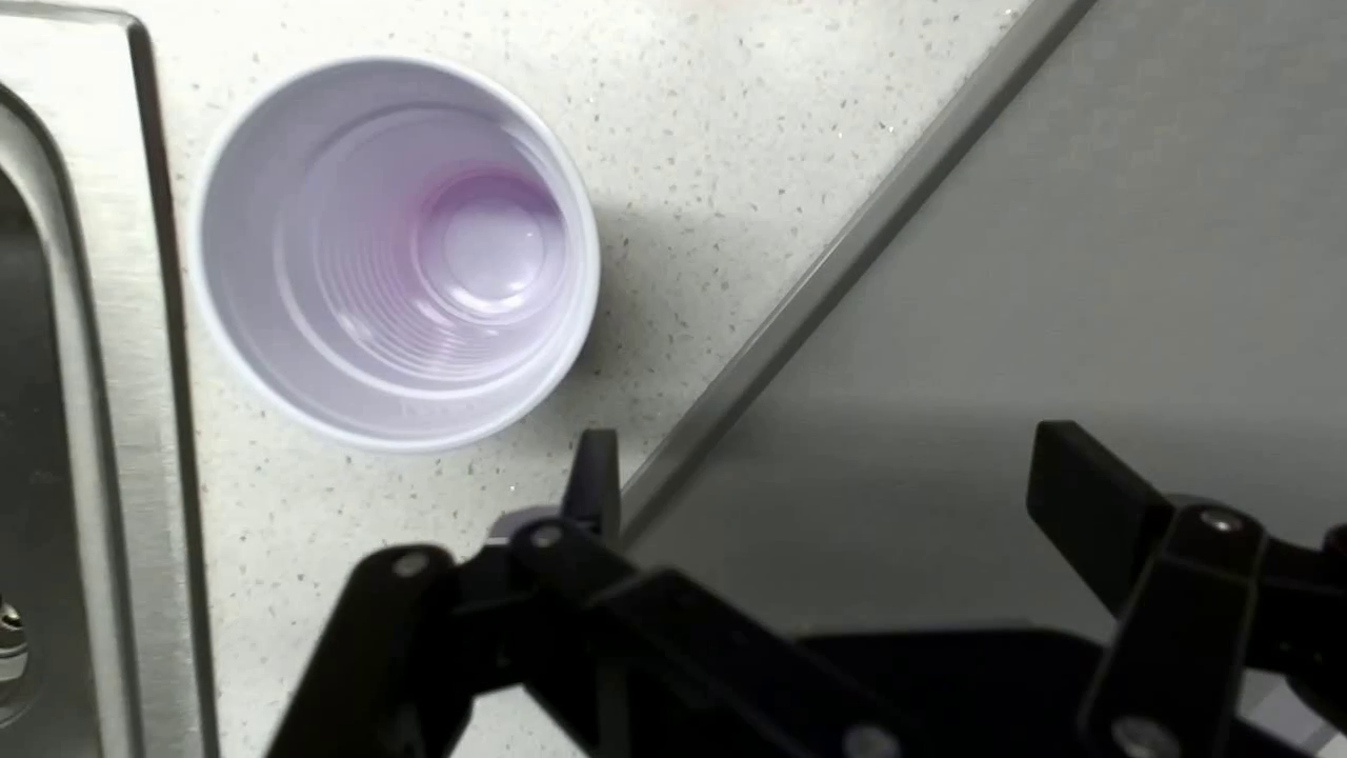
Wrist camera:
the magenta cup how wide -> 0.092 m
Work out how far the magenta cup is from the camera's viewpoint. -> 0.268 m
